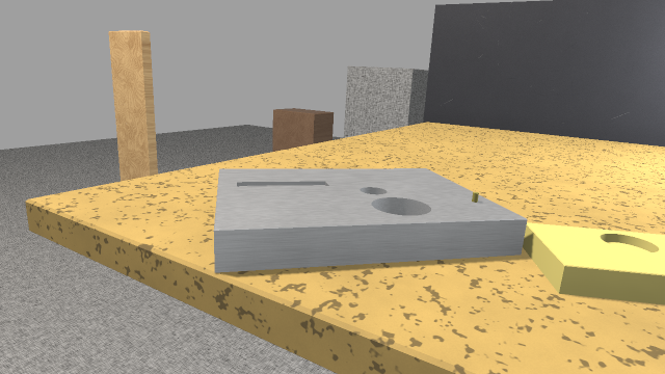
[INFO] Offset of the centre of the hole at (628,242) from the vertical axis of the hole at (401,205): 5.9 in
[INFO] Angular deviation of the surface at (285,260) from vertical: 0 degrees
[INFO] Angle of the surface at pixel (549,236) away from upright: 90 degrees
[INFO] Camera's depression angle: 15 degrees
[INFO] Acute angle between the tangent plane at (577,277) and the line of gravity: 0 degrees
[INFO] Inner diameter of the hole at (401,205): 1.7 in
